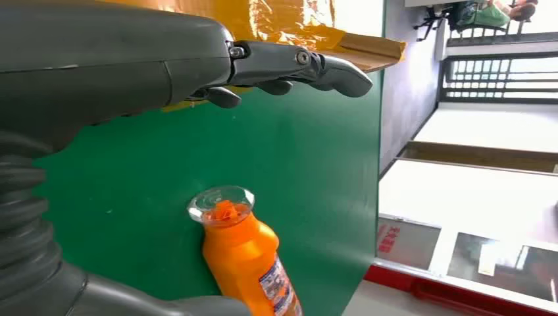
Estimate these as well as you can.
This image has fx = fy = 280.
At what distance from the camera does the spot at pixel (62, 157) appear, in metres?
approx. 0.204 m

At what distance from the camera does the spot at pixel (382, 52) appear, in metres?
approx. 0.395 m

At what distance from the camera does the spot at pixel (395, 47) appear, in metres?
approx. 0.389 m

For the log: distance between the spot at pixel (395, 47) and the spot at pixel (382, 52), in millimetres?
approx. 18 mm

